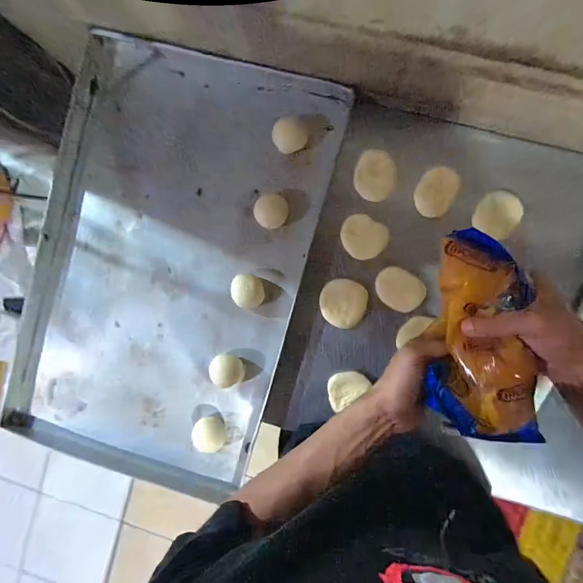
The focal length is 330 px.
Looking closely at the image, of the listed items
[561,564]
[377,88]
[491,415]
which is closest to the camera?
[491,415]

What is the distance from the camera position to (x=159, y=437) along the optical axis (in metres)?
0.583

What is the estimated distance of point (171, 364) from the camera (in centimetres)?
57.6

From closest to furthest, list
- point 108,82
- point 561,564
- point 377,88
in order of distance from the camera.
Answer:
point 377,88 → point 108,82 → point 561,564

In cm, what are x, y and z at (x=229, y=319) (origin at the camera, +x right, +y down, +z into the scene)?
(-10.5, 4.8, 56.3)

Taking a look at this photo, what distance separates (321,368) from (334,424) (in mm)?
215

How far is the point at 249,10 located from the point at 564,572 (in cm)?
120.5

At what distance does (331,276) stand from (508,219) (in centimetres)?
29.0

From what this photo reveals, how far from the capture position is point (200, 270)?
0.559 m

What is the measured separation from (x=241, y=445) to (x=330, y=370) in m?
0.203

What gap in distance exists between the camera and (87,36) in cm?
52.8

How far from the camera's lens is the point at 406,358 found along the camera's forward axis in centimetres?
33.6

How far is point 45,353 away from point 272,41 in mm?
645

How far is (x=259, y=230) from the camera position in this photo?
1.778ft

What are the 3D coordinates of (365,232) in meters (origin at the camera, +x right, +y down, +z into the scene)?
(0.119, -0.095, 0.527)

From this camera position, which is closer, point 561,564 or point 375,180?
point 375,180

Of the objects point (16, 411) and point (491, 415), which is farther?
point (16, 411)

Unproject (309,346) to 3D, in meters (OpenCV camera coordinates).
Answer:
(0.031, 0.092, 0.551)

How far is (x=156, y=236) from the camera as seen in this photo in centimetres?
55.9

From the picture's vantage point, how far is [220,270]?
556 millimetres

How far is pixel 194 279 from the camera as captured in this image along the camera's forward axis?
22.08 inches

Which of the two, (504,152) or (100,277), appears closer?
(504,152)

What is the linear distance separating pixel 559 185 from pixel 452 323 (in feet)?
1.225
